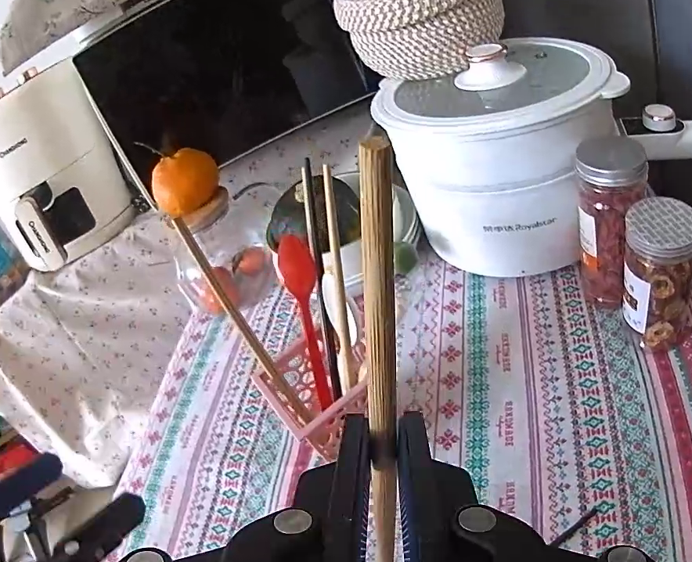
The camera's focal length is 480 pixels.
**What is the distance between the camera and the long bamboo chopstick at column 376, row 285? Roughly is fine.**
Around 4 inches

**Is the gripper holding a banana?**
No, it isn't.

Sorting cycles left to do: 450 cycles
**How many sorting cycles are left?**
450 cycles

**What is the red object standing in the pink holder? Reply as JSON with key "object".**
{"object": "spoon"}

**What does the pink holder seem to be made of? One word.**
Plastic

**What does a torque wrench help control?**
How tightly a bolt is turned

